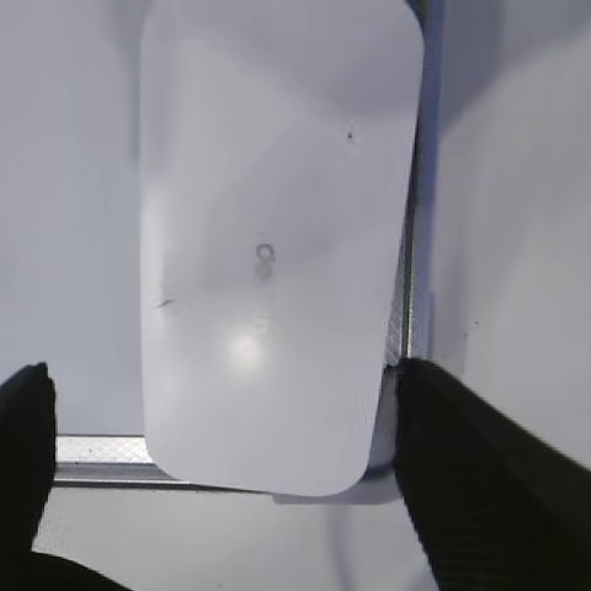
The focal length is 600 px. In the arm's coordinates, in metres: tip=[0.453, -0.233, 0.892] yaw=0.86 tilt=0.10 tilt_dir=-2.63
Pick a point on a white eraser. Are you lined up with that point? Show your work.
White eraser: at (275, 234)
Going straight down, the gripper lands at: (231, 330)
Gap right in the image: about 0.010 m
Gap up in the image: about 0.025 m
Image right, in the arm's axes = (cos(yaw), sin(yaw)) = (cos(0.86), sin(0.86)) = (0.652, 0.758)
Image up, in the arm's axes = (-sin(yaw), cos(yaw)) = (-0.758, 0.652)
Move = gap right * image right + gap up * image up = 0.010 * (0.652, 0.758) + 0.025 * (-0.758, 0.652) = (-0.012, 0.024) m
Target = tip + move = (0.453, -0.233) + (-0.012, 0.024) = (0.441, -0.209) m
Distance to move = sqrt((-0.012)^2 + 0.024^2) = 0.027 m
Lined up (within 0.02 m)? 0.027 >= 0.02, so no
